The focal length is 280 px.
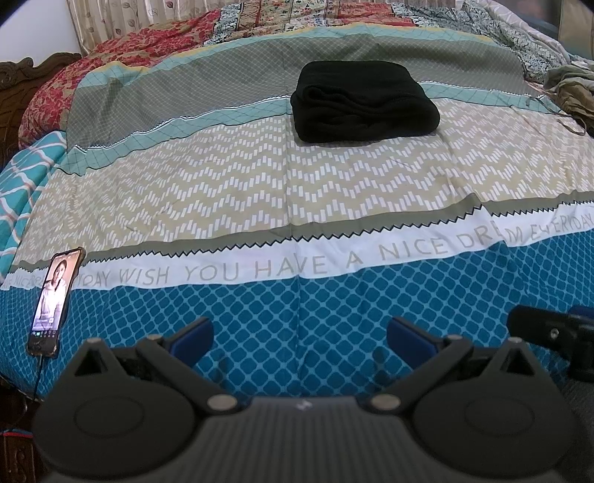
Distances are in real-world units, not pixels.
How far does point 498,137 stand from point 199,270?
431 millimetres

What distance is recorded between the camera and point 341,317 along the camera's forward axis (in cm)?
19.7

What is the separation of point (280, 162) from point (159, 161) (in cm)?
21.7

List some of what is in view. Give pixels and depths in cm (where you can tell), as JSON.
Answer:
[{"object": "black pants", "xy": [364, 101], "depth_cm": 31.4}, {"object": "lit phone", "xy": [53, 301]}, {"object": "wooden headboard", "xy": [22, 77]}]

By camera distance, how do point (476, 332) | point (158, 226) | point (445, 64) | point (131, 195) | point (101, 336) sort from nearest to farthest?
point (476, 332) → point (101, 336) → point (158, 226) → point (131, 195) → point (445, 64)

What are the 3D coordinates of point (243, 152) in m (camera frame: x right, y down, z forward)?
(-0.084, -0.143, 0.360)

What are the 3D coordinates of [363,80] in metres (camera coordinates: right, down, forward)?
(0.091, -0.264, 0.354)

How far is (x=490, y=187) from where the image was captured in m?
0.248

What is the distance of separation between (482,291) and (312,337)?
13.8 centimetres

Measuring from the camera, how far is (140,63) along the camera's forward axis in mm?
618

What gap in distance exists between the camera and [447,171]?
266mm

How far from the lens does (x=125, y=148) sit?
18.60 inches

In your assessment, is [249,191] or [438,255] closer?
[438,255]

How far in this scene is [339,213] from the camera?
26.4 centimetres

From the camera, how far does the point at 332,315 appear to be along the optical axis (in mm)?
199

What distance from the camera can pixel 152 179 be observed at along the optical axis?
0.352 meters

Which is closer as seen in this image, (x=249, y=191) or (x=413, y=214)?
(x=413, y=214)

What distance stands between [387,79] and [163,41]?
34.96 inches
